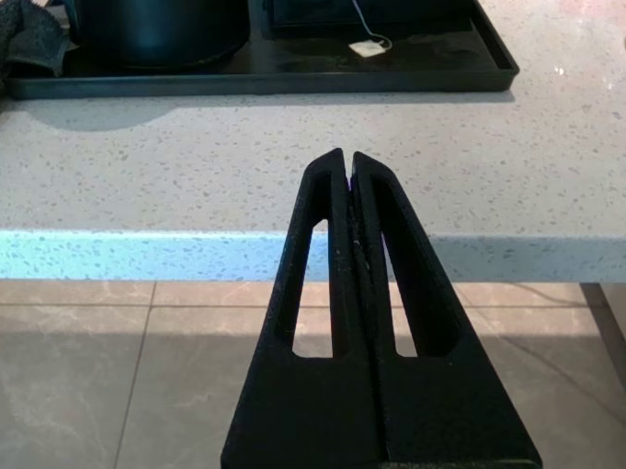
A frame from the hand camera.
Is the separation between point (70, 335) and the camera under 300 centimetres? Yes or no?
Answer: Yes.
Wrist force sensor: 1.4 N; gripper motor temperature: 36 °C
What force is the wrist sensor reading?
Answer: The wrist force sensor is reading 1.4 N.
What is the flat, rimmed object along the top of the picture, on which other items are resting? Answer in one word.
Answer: Tray
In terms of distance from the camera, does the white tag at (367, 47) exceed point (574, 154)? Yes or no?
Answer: Yes.
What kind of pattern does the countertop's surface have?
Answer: The countertop is pale with small grey speckles scattered across it.
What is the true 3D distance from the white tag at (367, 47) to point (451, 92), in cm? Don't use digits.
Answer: Eight centimetres.
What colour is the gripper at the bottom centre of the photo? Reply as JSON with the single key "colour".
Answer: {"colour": "black"}
